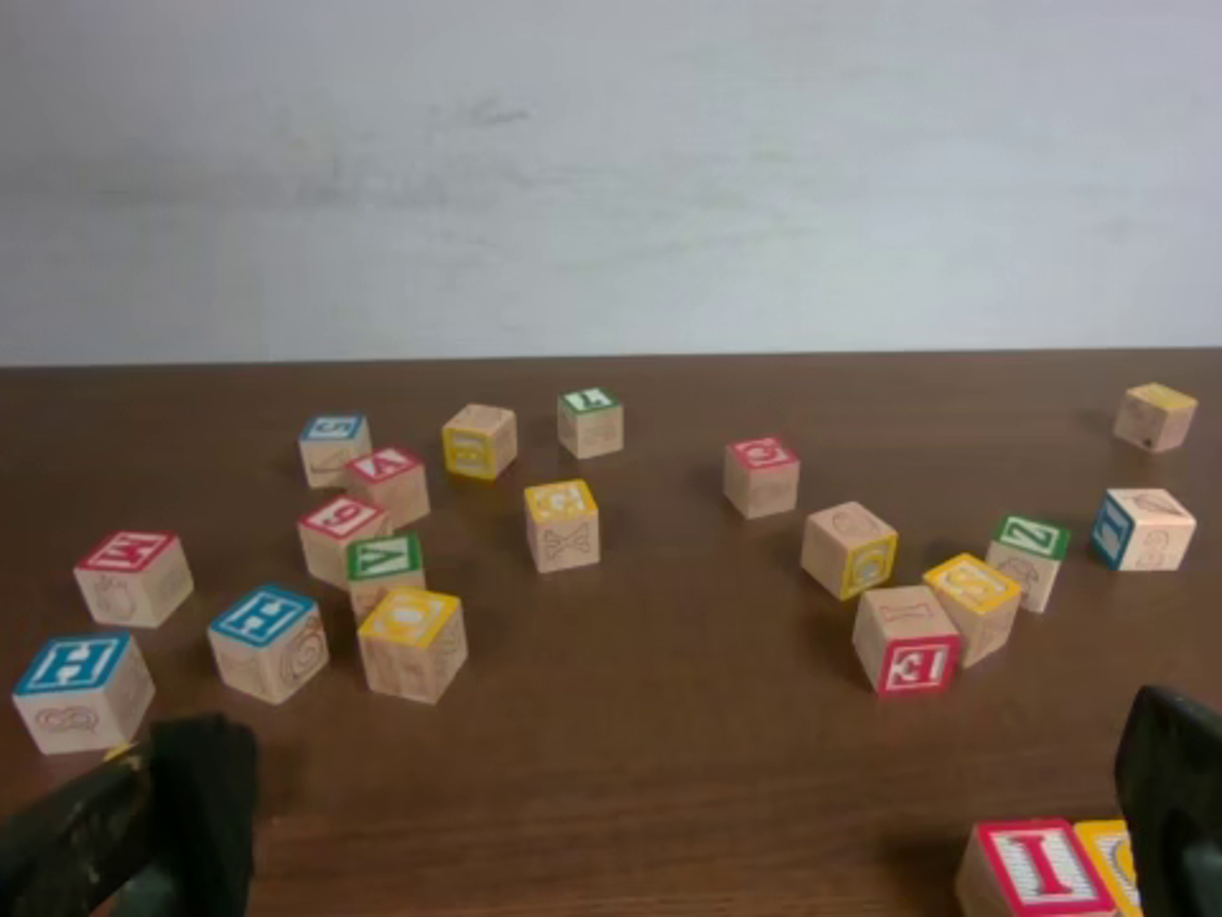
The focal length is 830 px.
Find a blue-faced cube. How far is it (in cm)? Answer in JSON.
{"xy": [334, 441], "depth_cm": 44.9}
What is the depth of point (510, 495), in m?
0.46
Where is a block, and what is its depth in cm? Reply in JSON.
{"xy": [85, 691], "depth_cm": 28.6}
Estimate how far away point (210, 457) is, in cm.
48.8
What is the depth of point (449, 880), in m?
0.26
